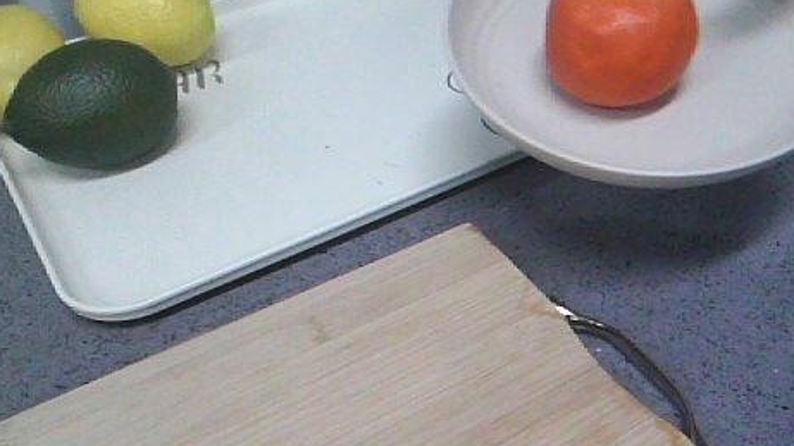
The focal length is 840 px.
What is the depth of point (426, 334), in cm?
37.7
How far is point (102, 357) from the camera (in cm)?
38.8
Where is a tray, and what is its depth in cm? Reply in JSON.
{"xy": [324, 123], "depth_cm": 51.0}
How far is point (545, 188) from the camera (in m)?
0.475
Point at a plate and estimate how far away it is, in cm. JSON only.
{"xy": [772, 71], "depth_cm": 42.0}
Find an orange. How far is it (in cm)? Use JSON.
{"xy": [624, 16], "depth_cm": 37.4}
